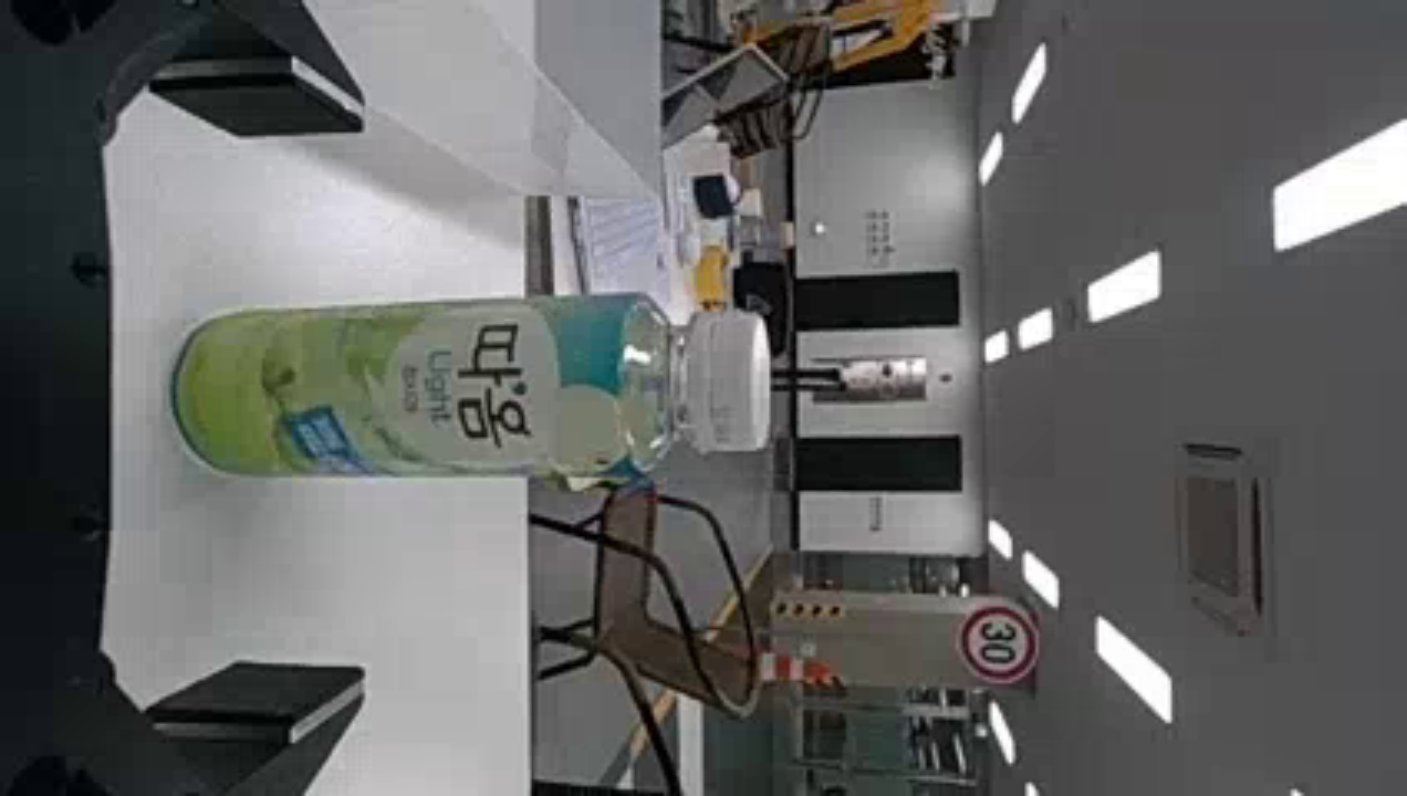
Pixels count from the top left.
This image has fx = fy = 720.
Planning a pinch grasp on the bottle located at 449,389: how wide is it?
Just about 5.0 centimetres.
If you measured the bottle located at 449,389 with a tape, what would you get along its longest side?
around 18.0 centimetres
